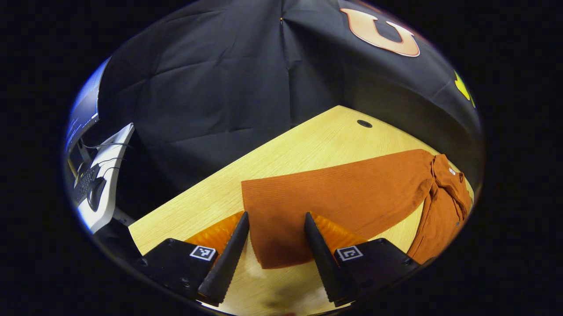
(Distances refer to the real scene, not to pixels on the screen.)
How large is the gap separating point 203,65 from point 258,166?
1.604 ft

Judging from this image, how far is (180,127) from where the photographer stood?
438 mm

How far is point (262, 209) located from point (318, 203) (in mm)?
66

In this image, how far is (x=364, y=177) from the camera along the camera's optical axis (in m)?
0.192

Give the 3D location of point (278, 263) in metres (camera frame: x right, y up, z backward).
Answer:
(-0.002, -0.111, -0.098)

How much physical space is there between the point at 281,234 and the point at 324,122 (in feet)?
1.060

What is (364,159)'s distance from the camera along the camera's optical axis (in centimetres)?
23.1

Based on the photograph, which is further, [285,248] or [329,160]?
[329,160]

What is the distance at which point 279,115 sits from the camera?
0.589 meters

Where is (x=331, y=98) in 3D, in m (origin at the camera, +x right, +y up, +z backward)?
(0.222, 0.303, -0.533)

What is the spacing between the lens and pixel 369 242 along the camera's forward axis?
0.066 meters

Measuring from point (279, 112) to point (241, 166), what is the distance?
453 millimetres

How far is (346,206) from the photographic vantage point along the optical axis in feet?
0.497

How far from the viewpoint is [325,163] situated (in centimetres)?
21.4

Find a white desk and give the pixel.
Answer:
(108, 176)

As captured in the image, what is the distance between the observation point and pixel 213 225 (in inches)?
4.01

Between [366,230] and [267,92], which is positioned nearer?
[366,230]

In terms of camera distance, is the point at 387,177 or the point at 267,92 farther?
the point at 267,92

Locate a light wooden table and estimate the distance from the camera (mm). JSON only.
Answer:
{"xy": [307, 145], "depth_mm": 254}
